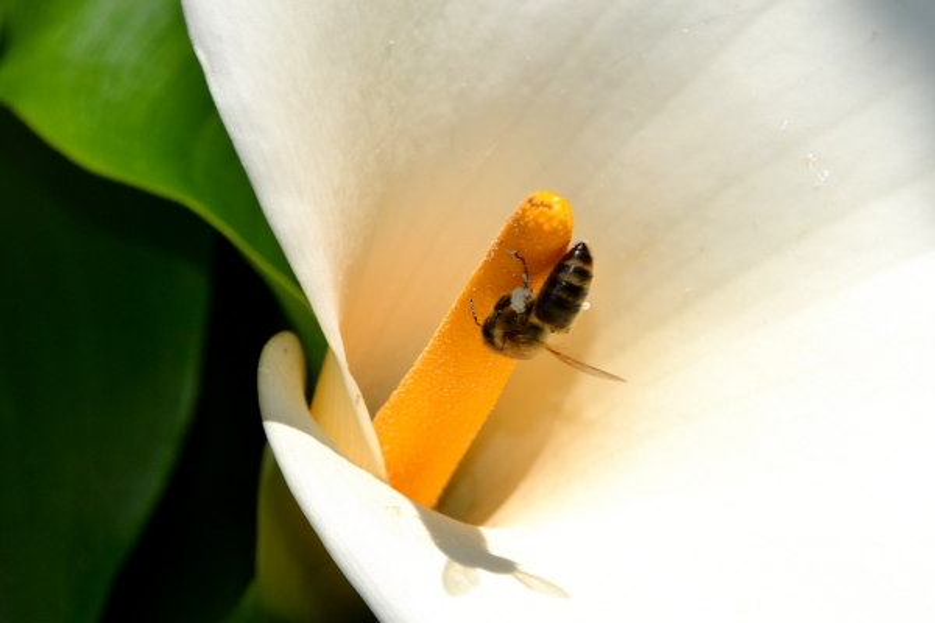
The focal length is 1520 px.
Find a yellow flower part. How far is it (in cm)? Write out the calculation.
Location: (465, 359)
Edge pixels: (399, 489), (552, 193)
Apparent span = sqrt((552 - 399)^2 + (489 - 193)^2) = 333 px
Actual span: about 3.8 cm
Depth = focal length * actual span / apparent span = 1520 * 3.8 / 333 = 17.3 cm
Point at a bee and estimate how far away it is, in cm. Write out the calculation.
Location: (543, 312)
Edge pixels: (497, 352), (592, 263)
Apparent span = sqrt((592 - 497)^2 + (352 - 263)^2) = 130 px
Actual span: about 1.4 cm
Depth = focal length * actual span / apparent span = 1520 * 1.4 / 130 = 16.4 cm
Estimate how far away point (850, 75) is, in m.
0.16
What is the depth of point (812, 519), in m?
0.15
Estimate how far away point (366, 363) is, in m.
0.19
